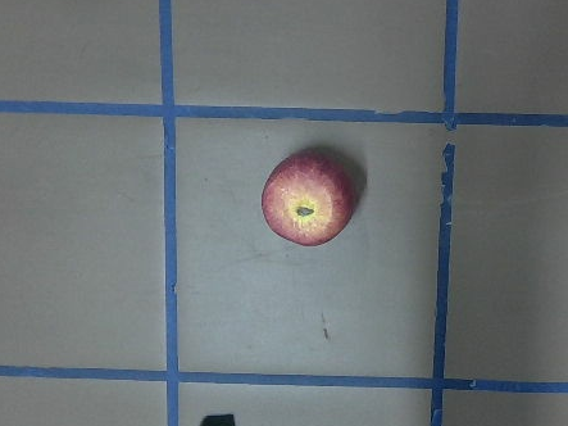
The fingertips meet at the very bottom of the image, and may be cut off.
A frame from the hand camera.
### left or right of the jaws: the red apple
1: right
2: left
2

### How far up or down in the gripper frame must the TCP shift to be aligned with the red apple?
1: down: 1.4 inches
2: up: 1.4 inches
2

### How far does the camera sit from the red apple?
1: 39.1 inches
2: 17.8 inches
2

